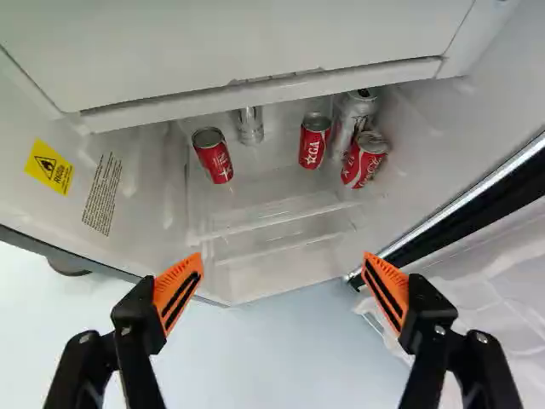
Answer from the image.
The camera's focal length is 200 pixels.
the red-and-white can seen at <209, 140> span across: 0.05m
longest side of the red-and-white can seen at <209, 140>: 0.11m
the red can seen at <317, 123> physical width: 0.05m
